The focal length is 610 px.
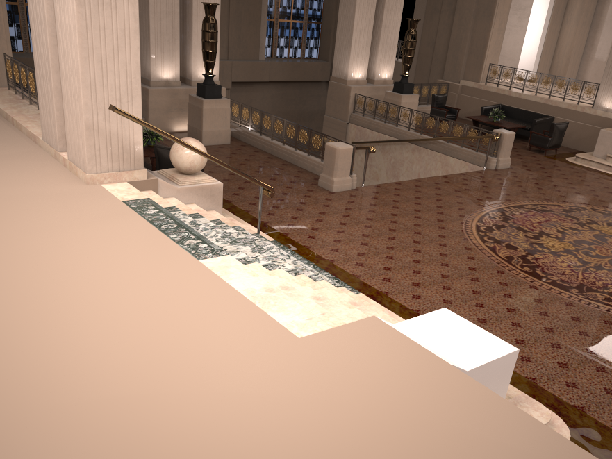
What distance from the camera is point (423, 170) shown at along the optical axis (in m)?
15.7

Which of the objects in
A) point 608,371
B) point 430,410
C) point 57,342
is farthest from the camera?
point 608,371

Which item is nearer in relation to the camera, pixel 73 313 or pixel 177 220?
pixel 73 313

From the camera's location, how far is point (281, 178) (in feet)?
39.0

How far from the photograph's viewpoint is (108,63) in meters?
7.10

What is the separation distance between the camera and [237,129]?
14551 mm

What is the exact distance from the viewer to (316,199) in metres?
10.9

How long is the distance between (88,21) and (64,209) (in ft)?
6.60

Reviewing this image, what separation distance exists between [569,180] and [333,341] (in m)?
11.1

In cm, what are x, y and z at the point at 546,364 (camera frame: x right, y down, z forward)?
(254, 142, 632)

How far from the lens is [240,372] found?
13.1 feet

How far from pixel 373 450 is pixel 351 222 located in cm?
669

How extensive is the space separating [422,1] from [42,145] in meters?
16.2

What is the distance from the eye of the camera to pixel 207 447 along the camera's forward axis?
3.28 metres

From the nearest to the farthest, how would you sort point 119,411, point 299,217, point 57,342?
point 119,411 < point 57,342 < point 299,217

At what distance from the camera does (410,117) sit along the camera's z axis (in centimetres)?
1603

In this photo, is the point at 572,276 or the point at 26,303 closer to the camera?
the point at 26,303

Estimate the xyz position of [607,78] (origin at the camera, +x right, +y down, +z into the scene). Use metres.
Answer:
(7.86, -3.89, 16.55)

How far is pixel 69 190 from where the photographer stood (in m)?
7.12

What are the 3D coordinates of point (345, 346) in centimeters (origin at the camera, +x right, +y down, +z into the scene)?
(29, 86, 444)

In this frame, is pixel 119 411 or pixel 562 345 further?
pixel 562 345

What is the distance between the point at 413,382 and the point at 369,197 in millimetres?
7398

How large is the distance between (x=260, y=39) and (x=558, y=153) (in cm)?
1182
